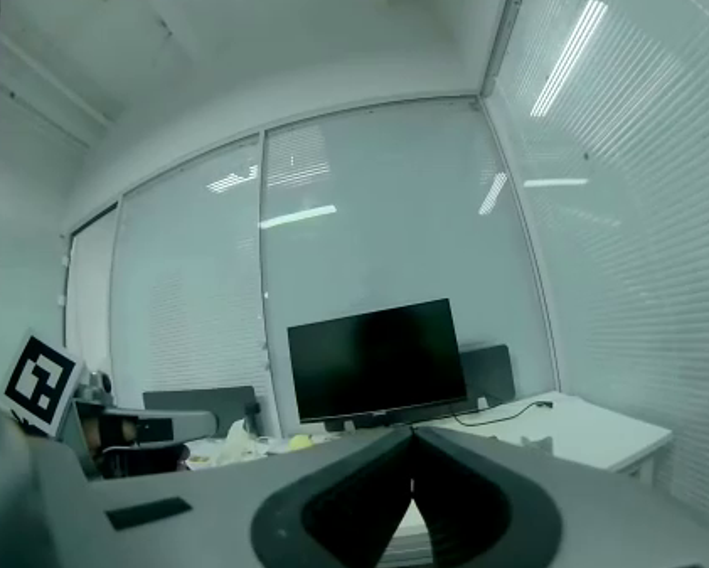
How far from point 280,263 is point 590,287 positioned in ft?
4.107

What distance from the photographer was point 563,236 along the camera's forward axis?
71.3 centimetres

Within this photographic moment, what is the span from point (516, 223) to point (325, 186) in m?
0.906

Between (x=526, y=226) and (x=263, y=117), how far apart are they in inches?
62.05

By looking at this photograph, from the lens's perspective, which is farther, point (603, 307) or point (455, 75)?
point (455, 75)

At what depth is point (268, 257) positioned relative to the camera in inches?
48.58

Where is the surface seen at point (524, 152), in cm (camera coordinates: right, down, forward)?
(67.6, -57.3, 85.8)

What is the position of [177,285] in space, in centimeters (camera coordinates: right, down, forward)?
(-100.3, -0.7, 136.1)

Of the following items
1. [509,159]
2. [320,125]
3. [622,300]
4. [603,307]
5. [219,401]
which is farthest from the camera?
[320,125]

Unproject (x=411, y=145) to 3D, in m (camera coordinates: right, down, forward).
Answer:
(0.258, -0.688, 1.169)

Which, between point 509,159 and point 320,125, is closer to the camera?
point 509,159

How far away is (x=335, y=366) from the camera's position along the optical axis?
2.942ft

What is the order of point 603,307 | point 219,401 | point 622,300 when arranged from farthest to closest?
1. point 219,401
2. point 603,307
3. point 622,300

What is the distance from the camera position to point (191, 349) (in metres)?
1.263

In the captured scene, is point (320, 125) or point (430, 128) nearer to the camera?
point (430, 128)

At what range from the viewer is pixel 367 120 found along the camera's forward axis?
4.141 ft

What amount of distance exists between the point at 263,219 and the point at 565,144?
131.2cm

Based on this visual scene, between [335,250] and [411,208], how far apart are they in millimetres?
385

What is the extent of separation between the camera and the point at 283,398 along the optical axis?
3.564 feet

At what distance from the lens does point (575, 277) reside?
67.2 cm

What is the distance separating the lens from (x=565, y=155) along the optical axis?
618 mm

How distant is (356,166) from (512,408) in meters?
1.285

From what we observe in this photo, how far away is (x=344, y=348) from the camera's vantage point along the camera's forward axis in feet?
2.958
